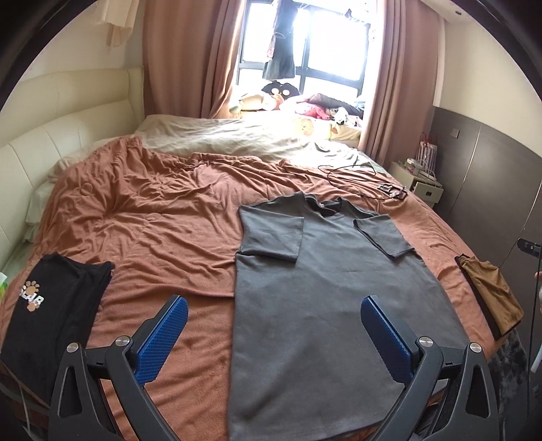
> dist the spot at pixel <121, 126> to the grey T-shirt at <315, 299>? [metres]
approx. 1.515 metres
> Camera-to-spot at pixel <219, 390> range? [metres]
approx. 0.240 metres
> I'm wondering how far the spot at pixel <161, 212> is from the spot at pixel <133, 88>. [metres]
approx. 1.318 metres
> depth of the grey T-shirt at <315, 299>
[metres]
approx. 0.389 metres
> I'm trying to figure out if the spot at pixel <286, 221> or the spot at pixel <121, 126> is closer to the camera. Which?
the spot at pixel <286, 221>
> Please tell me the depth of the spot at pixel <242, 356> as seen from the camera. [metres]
approx. 0.278 metres
